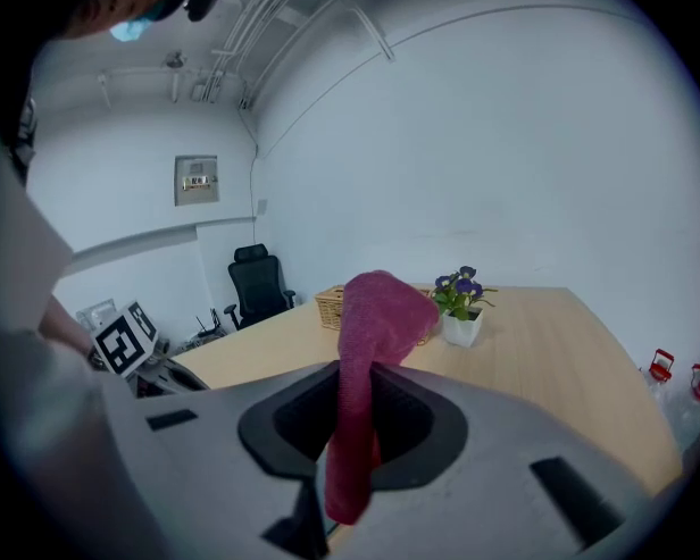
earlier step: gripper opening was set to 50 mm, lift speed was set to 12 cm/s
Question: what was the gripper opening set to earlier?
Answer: 50 mm

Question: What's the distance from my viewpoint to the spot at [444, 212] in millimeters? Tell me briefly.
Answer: Around 688 millimetres.

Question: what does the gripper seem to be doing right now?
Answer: holding up a reddish-pink cloth

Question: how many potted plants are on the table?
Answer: just one

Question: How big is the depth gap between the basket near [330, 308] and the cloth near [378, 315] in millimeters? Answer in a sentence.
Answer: My estimate is 364 millimetres.

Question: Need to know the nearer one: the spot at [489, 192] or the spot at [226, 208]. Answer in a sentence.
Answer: The spot at [489, 192] sits closer.

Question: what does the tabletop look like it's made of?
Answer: light wood

